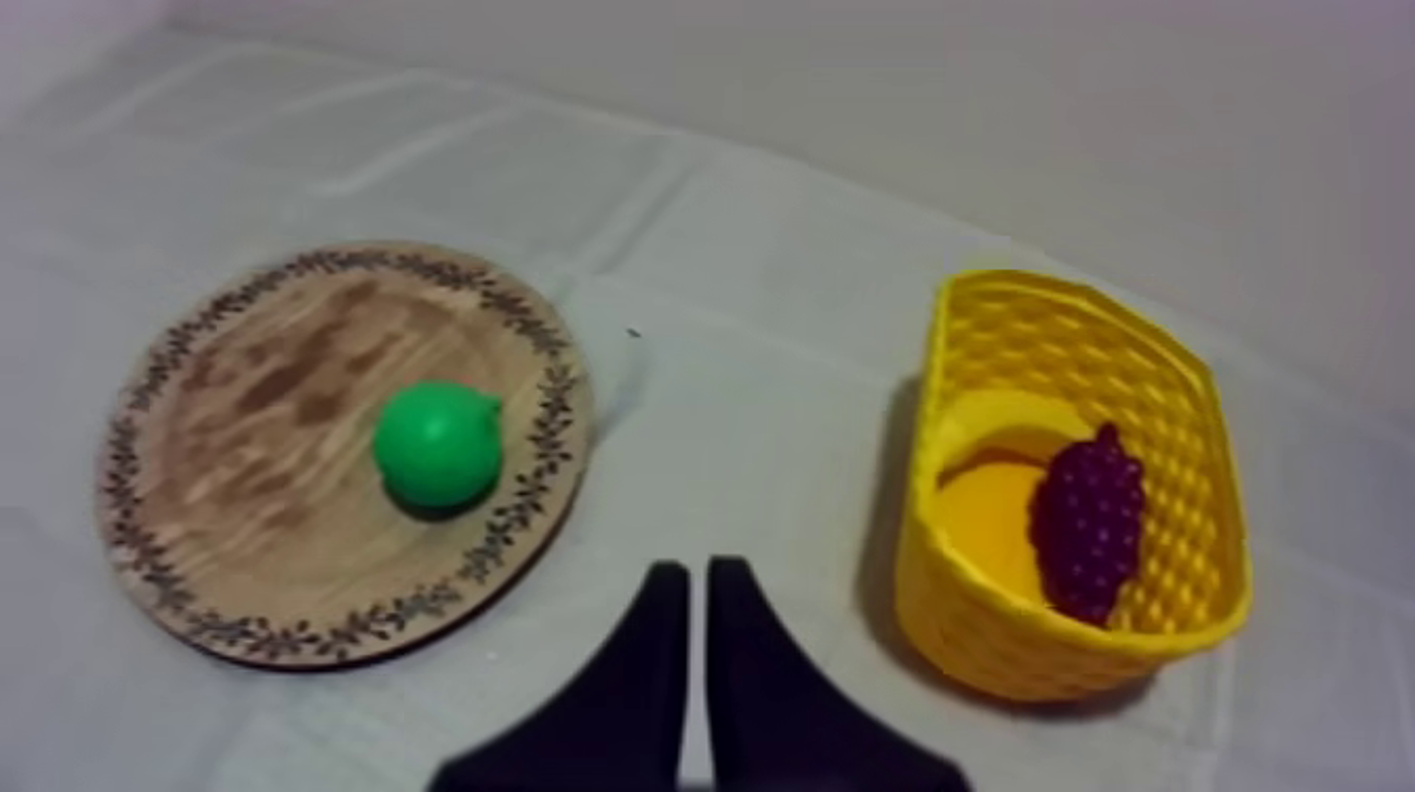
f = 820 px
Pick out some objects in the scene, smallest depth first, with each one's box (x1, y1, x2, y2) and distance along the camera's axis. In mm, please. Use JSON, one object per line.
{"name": "green toy fruit", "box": [373, 381, 503, 508], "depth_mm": 366}
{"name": "round wooden plate", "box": [99, 242, 592, 670], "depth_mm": 382}
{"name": "purple grape bunch", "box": [1032, 423, 1145, 628], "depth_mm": 410}
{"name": "yellow basket", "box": [895, 270, 1251, 701], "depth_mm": 452}

